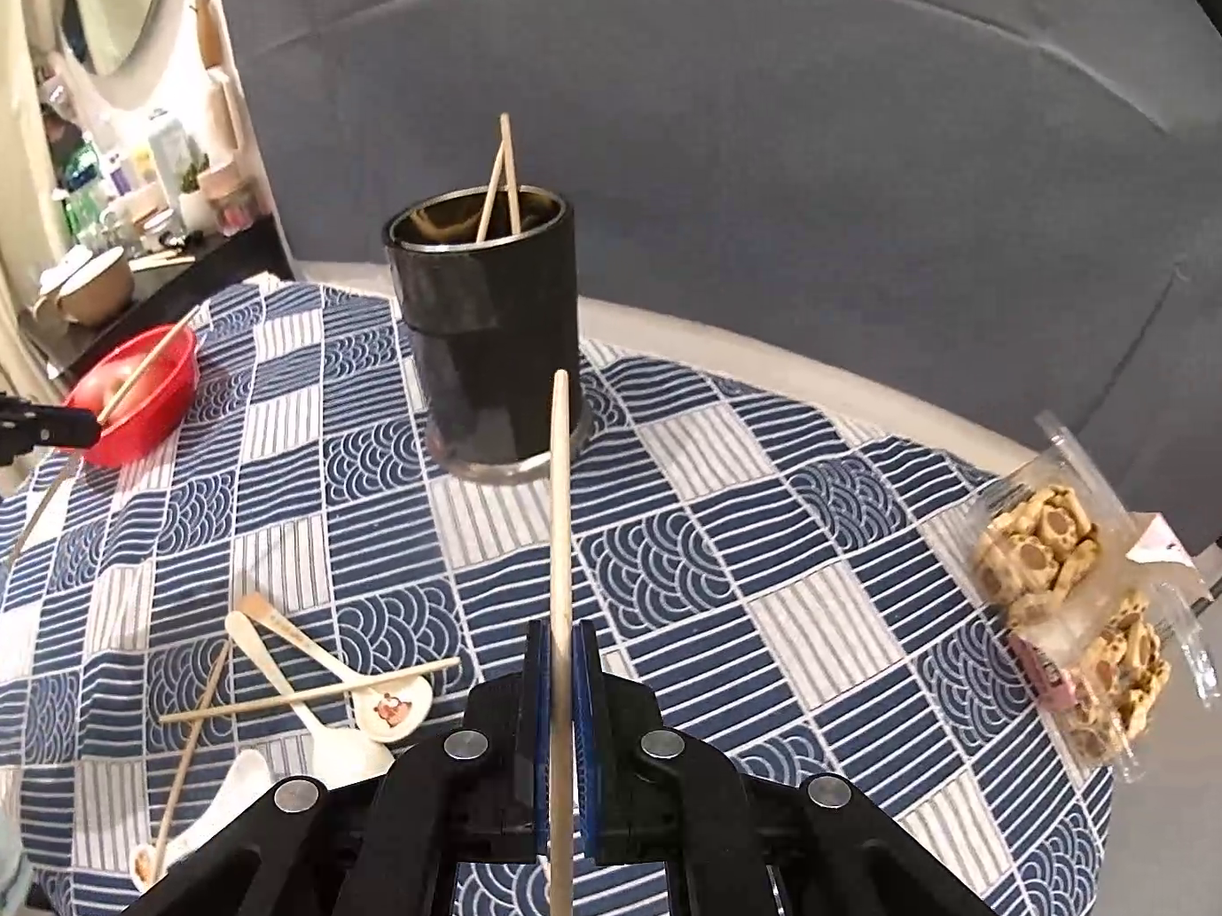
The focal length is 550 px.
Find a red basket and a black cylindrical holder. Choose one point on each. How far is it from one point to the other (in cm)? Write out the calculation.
Red basket: at (162, 395), depth: about 37.5 cm
Black cylindrical holder: at (488, 311), depth: about 26.3 cm
Offset across the image: about 29.9 cm
Depth offset = 37.5 - 26.3 = 11.2 cm
Straight-line distance = sqrt(offset across the image^2 + depth offset^2) = sqrt(29.9^2 + 11.2^2) = 31.9 cm
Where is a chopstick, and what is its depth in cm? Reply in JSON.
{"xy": [162, 835], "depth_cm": 20.4}
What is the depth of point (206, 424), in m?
0.423
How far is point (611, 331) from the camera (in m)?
0.472
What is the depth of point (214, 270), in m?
0.571
